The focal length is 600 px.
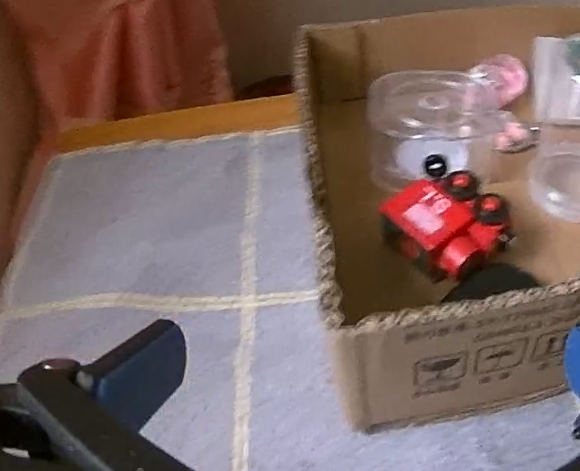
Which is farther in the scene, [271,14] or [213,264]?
[271,14]

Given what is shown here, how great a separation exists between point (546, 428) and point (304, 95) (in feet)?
0.68

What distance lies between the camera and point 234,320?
0.999 ft

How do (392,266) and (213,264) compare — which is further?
(213,264)

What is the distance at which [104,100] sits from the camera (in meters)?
0.64

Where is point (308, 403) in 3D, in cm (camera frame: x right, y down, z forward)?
(0.7, 7.6, 26.6)

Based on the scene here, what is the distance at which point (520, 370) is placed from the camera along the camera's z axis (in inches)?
8.93

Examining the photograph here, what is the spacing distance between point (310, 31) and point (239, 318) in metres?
0.19

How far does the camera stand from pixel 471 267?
27.1cm

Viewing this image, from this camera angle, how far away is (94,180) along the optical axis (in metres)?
0.40

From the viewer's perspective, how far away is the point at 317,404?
265 mm

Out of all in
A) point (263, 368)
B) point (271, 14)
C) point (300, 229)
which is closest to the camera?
point (263, 368)

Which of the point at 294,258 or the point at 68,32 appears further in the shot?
the point at 68,32

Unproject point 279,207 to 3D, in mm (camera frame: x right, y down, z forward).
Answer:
(-6, -17, 361)

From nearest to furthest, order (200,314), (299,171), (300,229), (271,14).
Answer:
1. (200,314)
2. (300,229)
3. (299,171)
4. (271,14)

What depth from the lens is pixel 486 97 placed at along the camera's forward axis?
0.34 meters

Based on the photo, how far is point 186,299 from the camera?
1.033ft

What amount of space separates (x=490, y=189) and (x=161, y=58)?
1.559 feet

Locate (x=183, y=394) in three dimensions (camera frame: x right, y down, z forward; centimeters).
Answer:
(-5.2, 7.5, 27.6)

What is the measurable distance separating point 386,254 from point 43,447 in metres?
0.23

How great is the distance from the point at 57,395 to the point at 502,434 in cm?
20.7

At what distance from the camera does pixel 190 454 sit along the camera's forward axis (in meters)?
0.25
